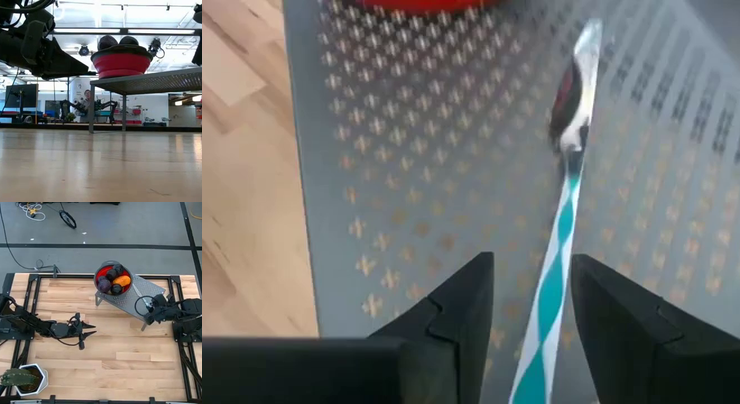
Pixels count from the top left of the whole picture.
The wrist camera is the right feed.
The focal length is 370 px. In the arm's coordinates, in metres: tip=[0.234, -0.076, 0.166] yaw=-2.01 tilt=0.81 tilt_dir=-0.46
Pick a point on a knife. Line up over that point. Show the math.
Knife: at (567, 191)
Where the gripper would land: (530, 290)
Gap right in the image ≈ 0.017 m
Gap up in the image ≈ 0.043 m
Image right, in the arm's axes = (cos(yaw), sin(yaw)) = (cos(-2.01), sin(-2.01)) = (-0.425, -0.905)
Image up, in the arm's axes = (-sin(yaw), cos(yaw)) = (0.905, -0.425)
Move = gap right × image right + gap up × image up = 0.017 × (-0.425, -0.905) + 0.043 × (0.905, -0.425) = (0.032, -0.034) m
Target = tip + move = (0.234, -0.076) + (0.032, -0.034) = (0.266, -0.110) m
Length of the move = √(0.032² + (-0.034)²) = 0.047 m
Already lined up (within 0.02 m)? 0.047 ≥ 0.02, so no
